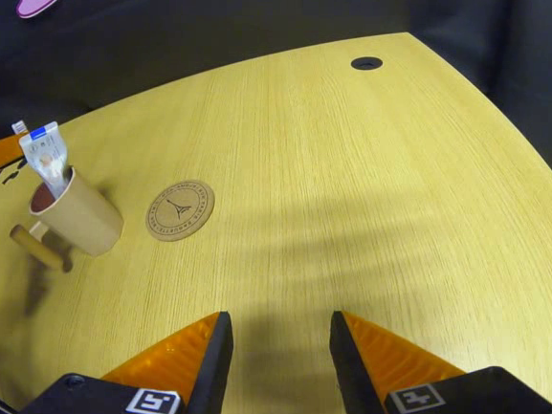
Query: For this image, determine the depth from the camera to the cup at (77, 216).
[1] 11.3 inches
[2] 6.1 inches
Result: [1] 11.3 inches
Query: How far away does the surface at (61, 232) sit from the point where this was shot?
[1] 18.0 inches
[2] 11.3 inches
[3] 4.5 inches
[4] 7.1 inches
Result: [2] 11.3 inches
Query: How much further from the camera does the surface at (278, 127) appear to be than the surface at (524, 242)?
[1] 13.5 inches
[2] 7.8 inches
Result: [2] 7.8 inches
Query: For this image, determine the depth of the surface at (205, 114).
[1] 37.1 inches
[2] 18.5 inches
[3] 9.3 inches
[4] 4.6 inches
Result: [2] 18.5 inches
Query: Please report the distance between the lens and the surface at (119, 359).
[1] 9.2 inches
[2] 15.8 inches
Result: [1] 9.2 inches
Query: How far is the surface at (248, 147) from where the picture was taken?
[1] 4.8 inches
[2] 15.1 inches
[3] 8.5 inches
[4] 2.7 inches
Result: [2] 15.1 inches
